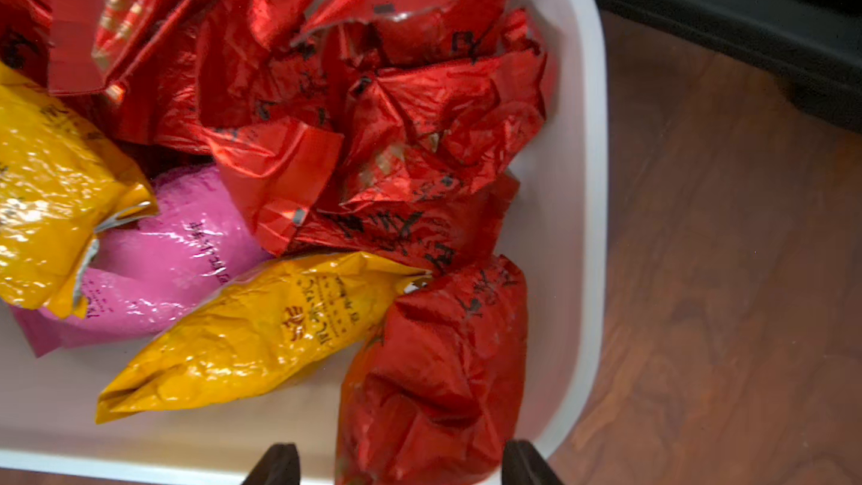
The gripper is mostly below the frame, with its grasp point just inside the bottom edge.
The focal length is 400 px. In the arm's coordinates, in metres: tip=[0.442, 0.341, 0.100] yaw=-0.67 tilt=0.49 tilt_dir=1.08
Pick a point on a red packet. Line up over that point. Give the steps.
Red packet: pixel (436, 235)
Spot straight below the gripper: (425, 365)
Gap right in the picture ≈ 0.005 m
Gap up in the picture ≈ 0.053 m
Picture right, in the arm's axes = (cos(yaw), sin(yaw)) = (cos(-0.67), sin(-0.67)) = (0.784, -0.621)
Picture up, in the arm's axes = (-sin(yaw), cos(yaw)) = (0.621, 0.784)
Move = gap right × picture right + gap up × picture up = 0.005 × (0.784, -0.621) + 0.053 × (0.621, 0.784) = (0.037, 0.038) m
New position = tip + move = (0.442, 0.341) + (0.037, 0.038) = (0.479, 0.379) m
Length of the move = √(0.037² + 0.038²) = 0.053 m
Lined up already (within 0.02 m)? 0.053 ≥ 0.02, so no
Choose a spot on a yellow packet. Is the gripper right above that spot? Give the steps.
Yellow packet: pixel (280, 321)
Spot straight below the gripper: (425, 365)
Gap right in the picture ≈ -0.046 m
Gap up in the picture ≈ 0.026 m
Picture right, in the arm's axes = (cos(yaw), sin(yaw)) = (cos(-0.67), sin(-0.67)) = (0.784, -0.621)
Picture up, in the arm's axes = (-sin(yaw), cos(yaw)) = (0.621, 0.784)
Move = gap right × picture right + gap up × picture up = -0.046 × (0.784, -0.621) + 0.026 × (0.621, 0.784) = (-0.020, 0.049) m
New position = tip + move = (0.442, 0.341) + (-0.020, 0.049) = (0.422, 0.390) m
Length of the move = √((-0.020)² + 0.049²) = 0.053 m
Lined up (within 0.02 m)? 0.053 ≥ 0.02, so no
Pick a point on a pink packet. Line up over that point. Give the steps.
Pink packet: pixel (164, 263)
Spot straight below the gripper: (425, 365)
Gap right in the picture ≈ -0.096 m
Gap up in the picture ≈ 0.042 m
Picture right, in the arm's axes = (cos(yaw), sin(yaw)) = (cos(-0.67), sin(-0.67)) = (0.784, -0.621)
Picture up, in the arm's axes = (-sin(yaw), cos(yaw)) = (0.621, 0.784)
Move = gap right × picture right + gap up × picture up = -0.096 × (0.784, -0.621) + 0.042 × (0.621, 0.784) = (-0.049, 0.093) m
New position = tip + move = (0.442, 0.341) + (-0.049, 0.093) = (0.393, 0.434) m
Length of the move = √((-0.049)² + 0.093²) = 0.105 m
Lined up already (within 0.02 m)? 0.105 ≥ 0.02, so no
